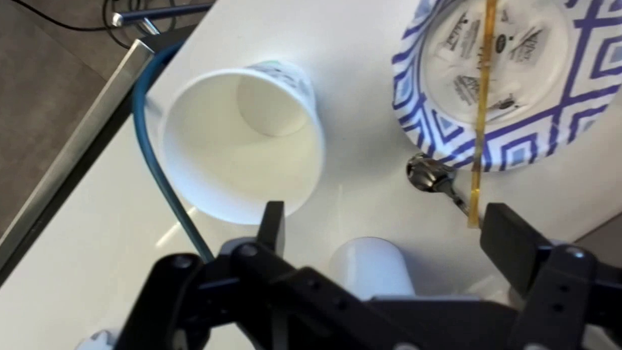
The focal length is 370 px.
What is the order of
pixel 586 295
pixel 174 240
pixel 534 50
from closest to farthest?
pixel 586 295 < pixel 534 50 < pixel 174 240

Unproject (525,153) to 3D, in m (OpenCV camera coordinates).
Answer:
(0.155, -0.015, 0.267)

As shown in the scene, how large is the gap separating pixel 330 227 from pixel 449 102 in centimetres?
15.3

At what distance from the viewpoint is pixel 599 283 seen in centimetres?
10.7

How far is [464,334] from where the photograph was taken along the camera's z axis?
0.08 m

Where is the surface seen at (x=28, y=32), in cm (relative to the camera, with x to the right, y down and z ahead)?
(-88.9, -45.0, 117.2)

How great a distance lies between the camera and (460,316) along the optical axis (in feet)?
0.29

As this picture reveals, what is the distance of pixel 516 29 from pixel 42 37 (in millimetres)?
1390

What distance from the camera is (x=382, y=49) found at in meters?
0.27

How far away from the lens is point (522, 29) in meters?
0.26

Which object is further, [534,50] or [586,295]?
[534,50]

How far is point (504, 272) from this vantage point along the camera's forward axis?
142mm

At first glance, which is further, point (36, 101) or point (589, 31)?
point (36, 101)

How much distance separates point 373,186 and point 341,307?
250mm

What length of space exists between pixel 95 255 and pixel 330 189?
0.865 ft

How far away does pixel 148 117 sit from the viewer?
1.024ft

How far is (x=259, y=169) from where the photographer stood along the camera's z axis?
9.56 inches

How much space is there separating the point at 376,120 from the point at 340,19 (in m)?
0.08

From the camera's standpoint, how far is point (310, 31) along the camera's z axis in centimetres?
27.2

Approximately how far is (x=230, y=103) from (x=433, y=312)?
0.727ft

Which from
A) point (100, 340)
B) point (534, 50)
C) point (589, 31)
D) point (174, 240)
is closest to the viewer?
point (589, 31)

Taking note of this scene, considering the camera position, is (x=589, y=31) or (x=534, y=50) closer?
(x=589, y=31)

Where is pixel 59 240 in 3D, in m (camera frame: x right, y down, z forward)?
(-0.263, 0.068, 0.385)
